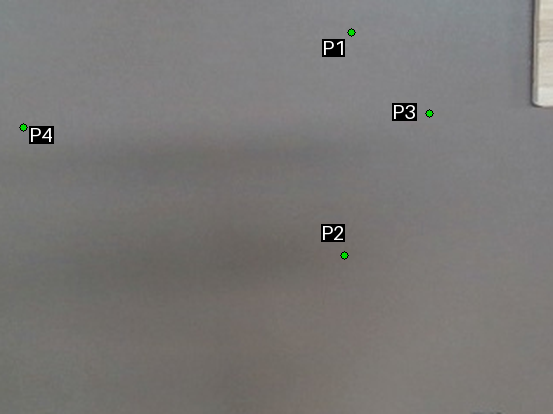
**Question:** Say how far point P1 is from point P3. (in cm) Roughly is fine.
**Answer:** 10

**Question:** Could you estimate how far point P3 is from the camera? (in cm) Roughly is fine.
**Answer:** 59

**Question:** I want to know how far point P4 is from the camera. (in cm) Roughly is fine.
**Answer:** 64

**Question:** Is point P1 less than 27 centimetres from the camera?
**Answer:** no

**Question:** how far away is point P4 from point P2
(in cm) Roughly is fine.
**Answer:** 32

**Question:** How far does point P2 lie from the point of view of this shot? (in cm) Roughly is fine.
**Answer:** 63

